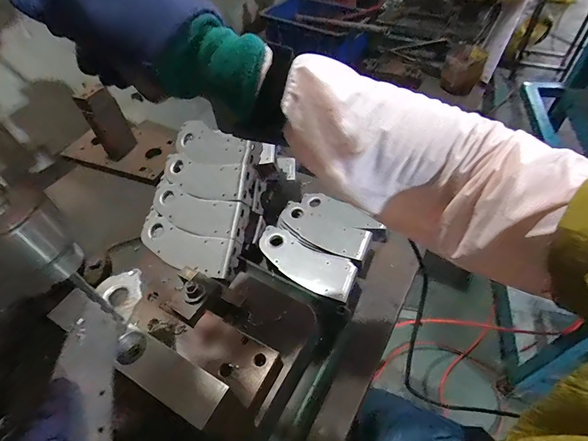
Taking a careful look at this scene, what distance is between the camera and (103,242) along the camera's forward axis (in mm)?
819

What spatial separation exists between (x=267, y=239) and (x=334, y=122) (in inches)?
13.64

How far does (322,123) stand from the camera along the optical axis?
266 millimetres

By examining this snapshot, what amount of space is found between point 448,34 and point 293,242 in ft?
2.851

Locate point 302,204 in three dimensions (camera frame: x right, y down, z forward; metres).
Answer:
(0.017, -0.031, 0.642)

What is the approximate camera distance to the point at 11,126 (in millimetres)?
1020

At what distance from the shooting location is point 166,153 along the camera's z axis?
2.636ft

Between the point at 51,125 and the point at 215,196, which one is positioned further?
the point at 51,125

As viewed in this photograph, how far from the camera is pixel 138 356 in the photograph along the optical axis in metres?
0.330

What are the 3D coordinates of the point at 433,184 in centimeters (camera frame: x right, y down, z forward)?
(11.5, -3.0, 28.3)

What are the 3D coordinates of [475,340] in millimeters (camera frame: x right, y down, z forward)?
(665, 440, 1253)

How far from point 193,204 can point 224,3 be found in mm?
1343

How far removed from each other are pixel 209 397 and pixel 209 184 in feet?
1.146

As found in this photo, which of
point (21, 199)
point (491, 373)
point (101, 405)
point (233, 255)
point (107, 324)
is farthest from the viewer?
point (491, 373)

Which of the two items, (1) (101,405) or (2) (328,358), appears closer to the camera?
(1) (101,405)

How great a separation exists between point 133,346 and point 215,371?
10.7cm

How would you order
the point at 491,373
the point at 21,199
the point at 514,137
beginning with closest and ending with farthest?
the point at 21,199
the point at 514,137
the point at 491,373

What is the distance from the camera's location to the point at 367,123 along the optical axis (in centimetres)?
26.5

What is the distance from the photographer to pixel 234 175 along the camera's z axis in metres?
0.552

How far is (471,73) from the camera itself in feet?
2.958

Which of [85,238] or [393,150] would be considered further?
[85,238]

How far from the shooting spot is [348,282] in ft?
1.702

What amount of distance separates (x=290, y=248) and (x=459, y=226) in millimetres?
319
